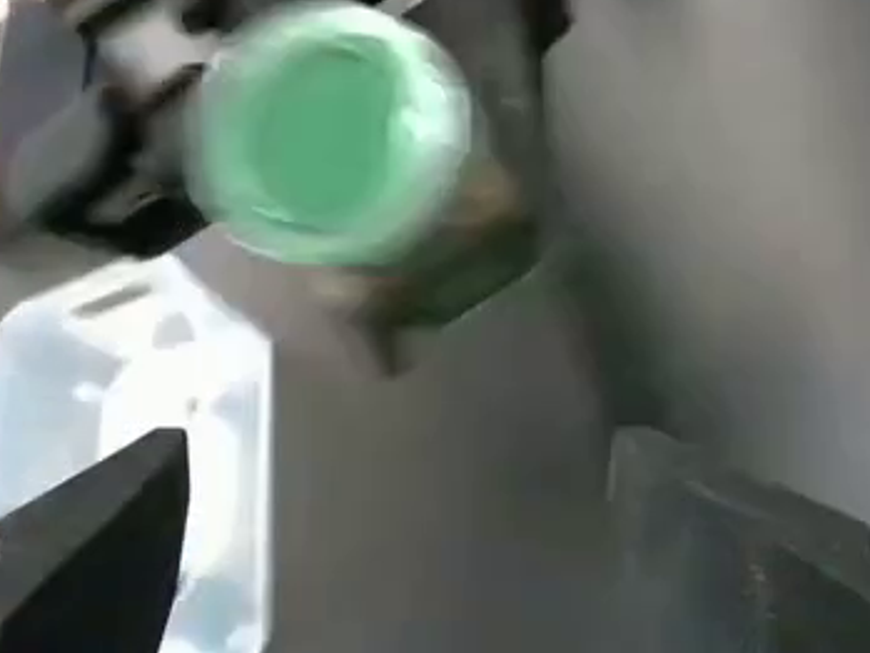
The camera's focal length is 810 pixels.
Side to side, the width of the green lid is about 45 mm.
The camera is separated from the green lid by 133 mm.
